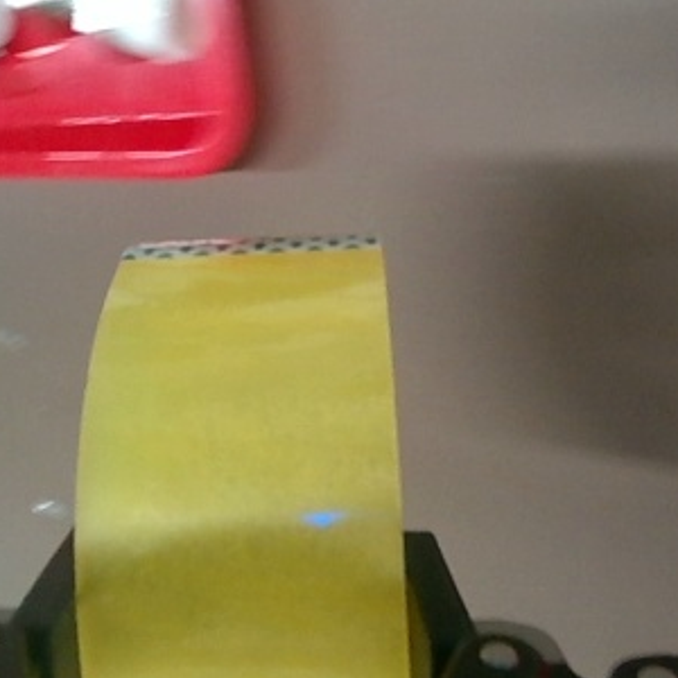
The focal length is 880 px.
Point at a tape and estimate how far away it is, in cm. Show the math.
Position in the image: (236, 534)
Edge pixels: (75, 526), (400, 512)
Apparent size = √((400 − 75)² + (526 − 512)²) = 325 px
Actual size ≈ 5.1 cm
Distance from the camera = focal length × actual size / apparent size = 880 × 5.1 / 325 = 13.8 cm
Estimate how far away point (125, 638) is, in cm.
13.4
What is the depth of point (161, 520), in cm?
13.7
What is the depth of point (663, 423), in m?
0.337
